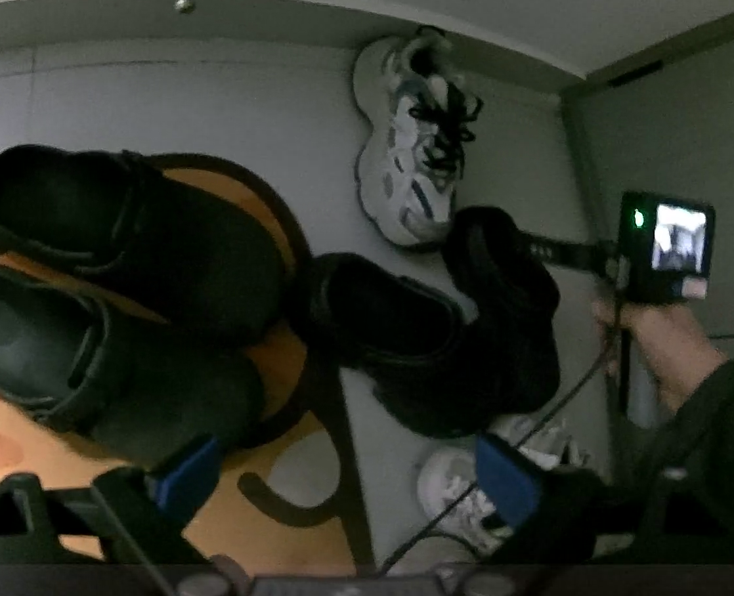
<question>Depth to the point at x=113, y=87, please. (Unit: cm)</question>
<answer>40.0 cm</answer>
<question>Depth to the point at x=427, y=368, please. (Unit: cm)</question>
<answer>44.2 cm</answer>
<question>Depth to the point at x=382, y=193, please. (Unit: cm)</question>
<answer>48.9 cm</answer>
<question>Depth to the point at x=366, y=46, please. (Unit: cm)</question>
<answer>52.6 cm</answer>
